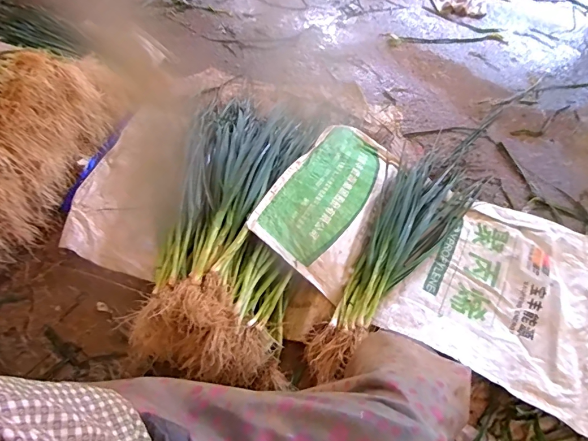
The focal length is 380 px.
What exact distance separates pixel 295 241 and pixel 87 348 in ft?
1.753

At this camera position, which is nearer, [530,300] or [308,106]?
[530,300]

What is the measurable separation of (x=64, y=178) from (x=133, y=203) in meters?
0.187

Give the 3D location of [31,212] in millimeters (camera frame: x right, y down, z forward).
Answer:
(-686, -21, 984)

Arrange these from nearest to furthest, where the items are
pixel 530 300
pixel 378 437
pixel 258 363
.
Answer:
pixel 378 437, pixel 258 363, pixel 530 300

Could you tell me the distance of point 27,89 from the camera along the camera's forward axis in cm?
91.4

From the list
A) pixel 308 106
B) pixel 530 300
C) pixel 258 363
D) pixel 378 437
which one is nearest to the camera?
pixel 378 437

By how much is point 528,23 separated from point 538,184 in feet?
3.709

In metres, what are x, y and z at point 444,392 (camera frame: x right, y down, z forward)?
(0.192, 0.220, 0.481)

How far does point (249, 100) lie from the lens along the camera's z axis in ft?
4.442

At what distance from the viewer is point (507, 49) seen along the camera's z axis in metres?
1.677

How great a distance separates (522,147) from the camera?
4.214 feet

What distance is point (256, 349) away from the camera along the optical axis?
29.78 inches

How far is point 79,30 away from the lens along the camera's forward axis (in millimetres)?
1529

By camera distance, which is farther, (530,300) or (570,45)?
(570,45)

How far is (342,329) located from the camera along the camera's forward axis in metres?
0.813

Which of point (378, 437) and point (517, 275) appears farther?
point (517, 275)

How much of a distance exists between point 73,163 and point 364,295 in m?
0.870

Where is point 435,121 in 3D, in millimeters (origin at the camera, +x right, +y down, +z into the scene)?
(502, -353, 1339)

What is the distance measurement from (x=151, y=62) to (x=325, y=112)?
71.4 cm

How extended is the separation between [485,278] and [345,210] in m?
0.403

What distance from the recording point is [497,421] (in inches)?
30.63

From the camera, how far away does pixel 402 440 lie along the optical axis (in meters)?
0.389
